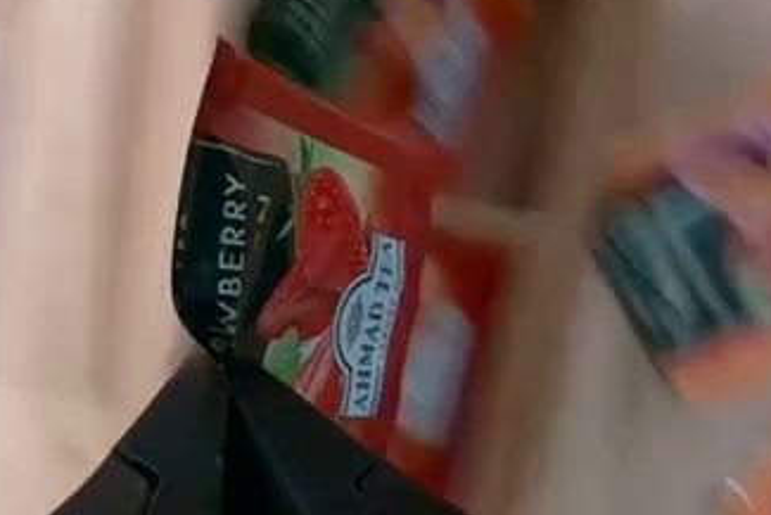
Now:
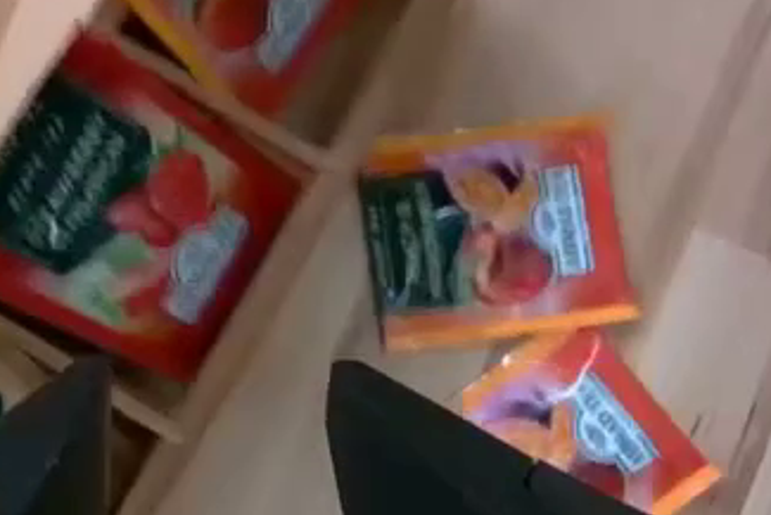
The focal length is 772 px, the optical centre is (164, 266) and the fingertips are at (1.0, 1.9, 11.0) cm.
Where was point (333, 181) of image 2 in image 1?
[557, 243]
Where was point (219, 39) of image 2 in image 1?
[370, 117]
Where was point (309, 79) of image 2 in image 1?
[486, 135]
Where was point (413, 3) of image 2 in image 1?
[582, 12]
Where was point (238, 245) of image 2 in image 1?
[463, 348]
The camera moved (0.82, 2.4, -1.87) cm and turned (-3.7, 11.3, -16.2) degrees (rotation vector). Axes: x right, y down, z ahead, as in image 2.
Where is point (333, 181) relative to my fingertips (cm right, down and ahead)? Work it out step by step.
Match in image 1: (557, 243)
Lens distortion: small
With the camera's turn undone = (557, 243) rotated by (3.7, -11.3, 16.2) degrees = (381, 279)
Parallax in y = 279 - 181 = 98 px
Pixels from centre = 279 - 266 = 13 px
Depth = (focal length · move down - pixels from centre · move ahead) / parallax = (772 · 2.4 - 13 · (-1.87)) / 98 = (1852.8 - (-24.31)) / 98 = 1877.11 / 98 = 19.2 cm
Right of the camera = (x - centre x) · depth / focal length = (333 - 164) · 19.2 / 772 = 4.2 cm
Down from the camera = (y - centre y) · depth / focal length = (181 - 266) · 19.2 / 772 = -2.1 cm
From the fingertips = (right, down, depth) - fingertips = (4.2, -2.1, 19.2) - (1.0, 1.9, 11.0) = (3.2, -4.0, 8.2) cm
Between the fingers? no
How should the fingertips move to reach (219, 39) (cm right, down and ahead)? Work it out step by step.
Match in image 1: (370, 117)
Lens distortion: small
With the camera's turn undone = (370, 117) rotated by (3.7, -11.3, 16.2) degrees = (256, 113)
Parallax in y = 113 - 39 = 74 px
Pixels from centre = 113 - 266 = -153 px
Depth = (focal length · move down - pixels from centre · move ahead) / parallax = (772 · 2.4 - (-153) · (-1.87)) / 74 = (1852.8 - 286.11) / 74 = 1566.69 / 74 = 21.2 cm
Right of the camera = (x - centre x) · depth / focal length = (219 - 164) · 21.2 / 772 = 1.5 cm
Down from the camera = (y - centre y) · depth / focal length = (39 - 266) · 21.2 / 772 = -6.2 cm
From the fingertips = (right, down, depth) - fingertips = (1.5, -6.2, 21.2) - (1.0, 1.9, 11.0) = (0.5, -8.1, 10.2) cm
Between the fingers? no
